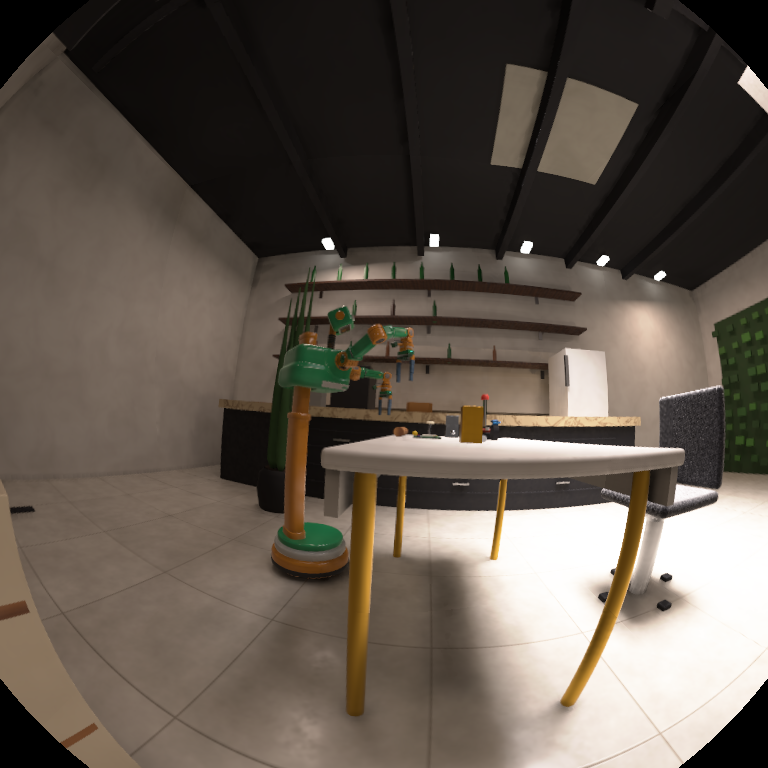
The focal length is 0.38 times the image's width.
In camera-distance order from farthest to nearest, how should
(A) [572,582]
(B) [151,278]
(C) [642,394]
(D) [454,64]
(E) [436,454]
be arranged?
(C) [642,394]
(B) [151,278]
(D) [454,64]
(A) [572,582]
(E) [436,454]

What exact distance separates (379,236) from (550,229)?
2.514 m

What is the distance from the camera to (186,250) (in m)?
2.842

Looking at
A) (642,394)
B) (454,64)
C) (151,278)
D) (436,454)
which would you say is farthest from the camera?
(642,394)

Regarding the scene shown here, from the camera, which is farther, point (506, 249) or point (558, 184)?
point (506, 249)

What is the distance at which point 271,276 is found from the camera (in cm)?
443.9

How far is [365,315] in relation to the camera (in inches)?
148.27

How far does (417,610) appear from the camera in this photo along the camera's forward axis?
0.974 m

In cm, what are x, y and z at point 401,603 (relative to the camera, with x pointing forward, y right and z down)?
(103.2, 7.7, 96.8)

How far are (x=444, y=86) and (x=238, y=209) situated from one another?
3.060m

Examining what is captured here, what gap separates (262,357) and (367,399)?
212.6 centimetres

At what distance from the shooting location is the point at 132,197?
179.0 centimetres

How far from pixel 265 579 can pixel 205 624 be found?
45.9 cm

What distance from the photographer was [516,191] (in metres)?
2.594

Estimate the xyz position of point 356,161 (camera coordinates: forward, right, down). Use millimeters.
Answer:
(2530, -300, -2429)

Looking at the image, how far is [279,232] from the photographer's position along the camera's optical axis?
3845 mm

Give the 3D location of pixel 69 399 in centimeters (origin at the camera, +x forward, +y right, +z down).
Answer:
(148.7, -277.6, 13.7)

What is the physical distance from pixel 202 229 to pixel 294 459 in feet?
11.910

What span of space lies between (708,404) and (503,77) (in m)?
2.729

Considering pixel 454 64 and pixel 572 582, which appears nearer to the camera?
pixel 572 582

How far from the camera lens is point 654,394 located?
3278mm

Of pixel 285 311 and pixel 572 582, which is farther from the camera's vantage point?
pixel 285 311

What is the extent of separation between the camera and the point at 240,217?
3.390 metres
